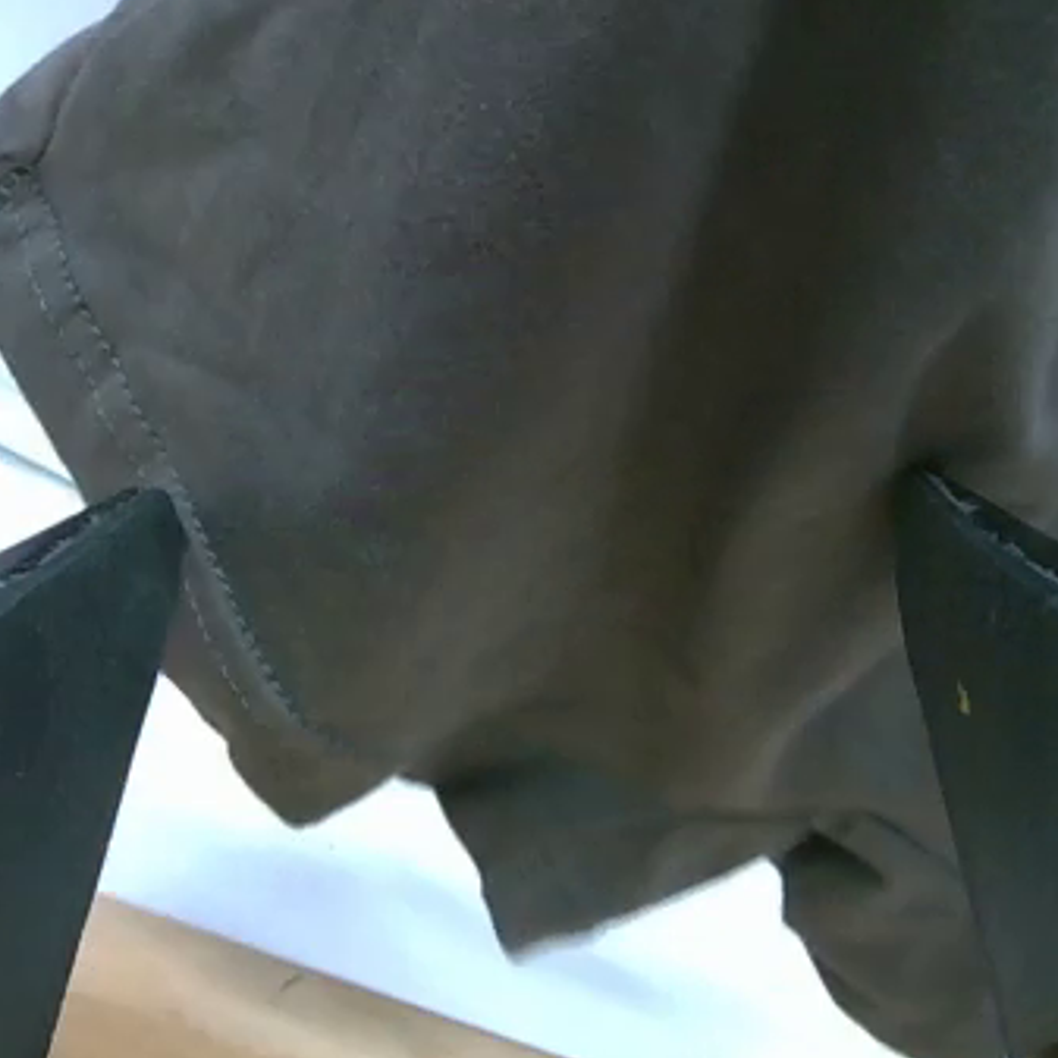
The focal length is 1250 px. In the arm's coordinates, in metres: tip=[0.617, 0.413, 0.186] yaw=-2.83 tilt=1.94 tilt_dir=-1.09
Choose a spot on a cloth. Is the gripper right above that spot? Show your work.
Cloth: pixel (795, 70)
Going straight down, the gripper lands at: (531, 507)
Offset right in the image ≈ 0.004 m
Offset up in the image ≈ -0.002 m
Image right, in the arm's axes = (cos(yaw), sin(yaw)) = (cos(-2.83), sin(-2.83)) = (-0.952, -0.307)
Image up, in the arm's axes = (-sin(yaw), cos(yaw)) = (0.307, -0.952)
Move = offset right × image right + offset up × image up = 0.004 × (-0.952, -0.307) + (-0.002) × (0.307, -0.952) = (-0.004, 0.001) m
Goal = tip + move = (0.617, 0.413) + (-0.004, 0.001) = (0.613, 0.414) m
Length of the move = √((-0.004)² + 0.001²) = 0.004 m
Lined up (within 0.02 m)? 0.004 < 0.02, so yes
